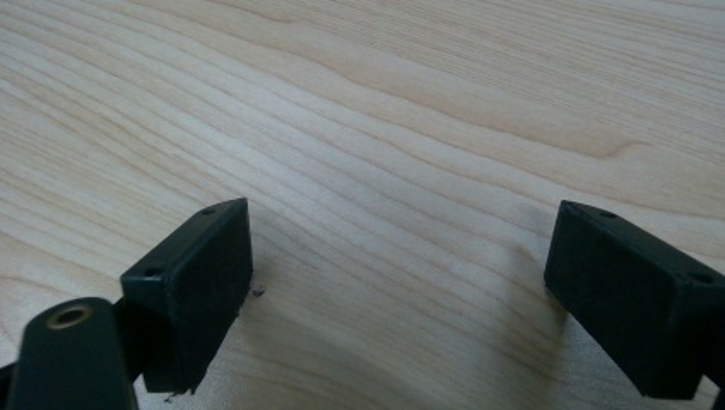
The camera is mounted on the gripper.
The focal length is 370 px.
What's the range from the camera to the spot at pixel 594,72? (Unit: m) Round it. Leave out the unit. 0.14
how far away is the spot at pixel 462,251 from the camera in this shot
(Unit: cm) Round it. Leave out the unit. 11
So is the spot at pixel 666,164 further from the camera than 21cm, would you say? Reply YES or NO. NO
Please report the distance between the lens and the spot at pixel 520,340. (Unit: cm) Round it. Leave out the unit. 10
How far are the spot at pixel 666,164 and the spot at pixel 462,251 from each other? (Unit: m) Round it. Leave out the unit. 0.07
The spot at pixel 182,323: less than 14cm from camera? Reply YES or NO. YES
